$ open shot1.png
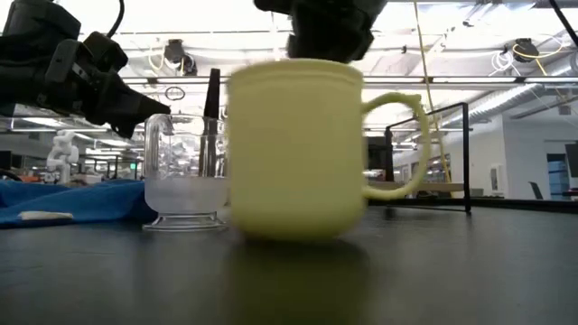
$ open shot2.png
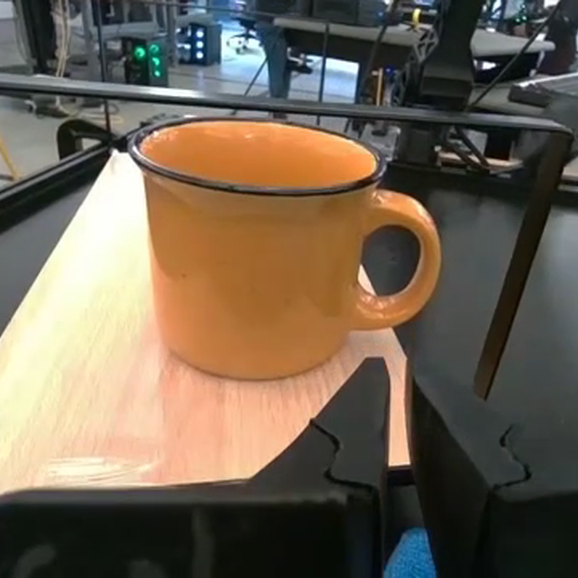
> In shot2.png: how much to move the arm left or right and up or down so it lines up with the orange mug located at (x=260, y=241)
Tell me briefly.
4.4 centimeters left and 0.7 centimeters up, roughly.
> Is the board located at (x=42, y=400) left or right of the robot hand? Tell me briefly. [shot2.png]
Confirmed: left.
